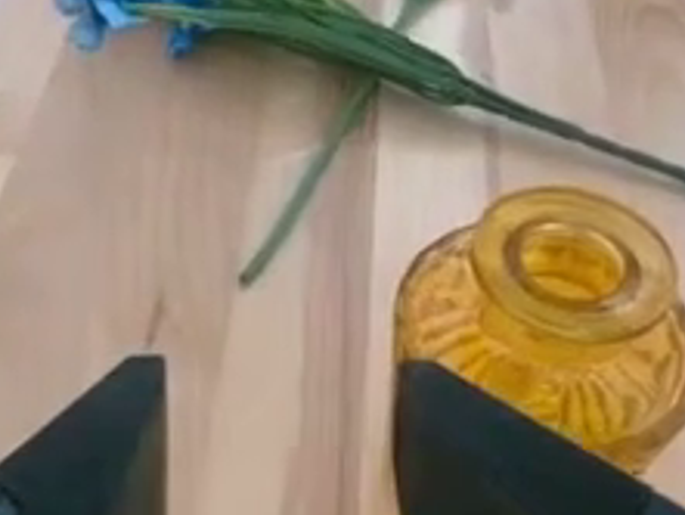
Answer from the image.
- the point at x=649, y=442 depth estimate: 24 cm
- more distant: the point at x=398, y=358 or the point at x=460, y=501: the point at x=398, y=358
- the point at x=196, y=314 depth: 34 cm
